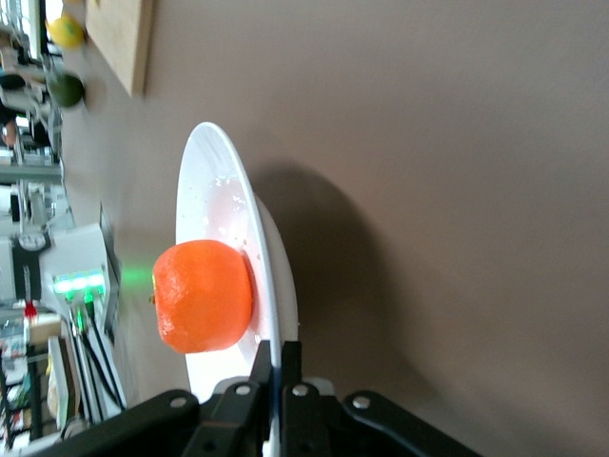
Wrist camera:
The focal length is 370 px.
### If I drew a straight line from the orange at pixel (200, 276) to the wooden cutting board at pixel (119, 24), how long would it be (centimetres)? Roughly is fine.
Approx. 46 cm

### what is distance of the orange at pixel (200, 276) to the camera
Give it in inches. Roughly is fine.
Approx. 8 in

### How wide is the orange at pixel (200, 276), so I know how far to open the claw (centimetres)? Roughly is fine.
Approx. 6 cm

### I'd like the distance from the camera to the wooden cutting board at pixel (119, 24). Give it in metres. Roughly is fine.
Approx. 0.50 m

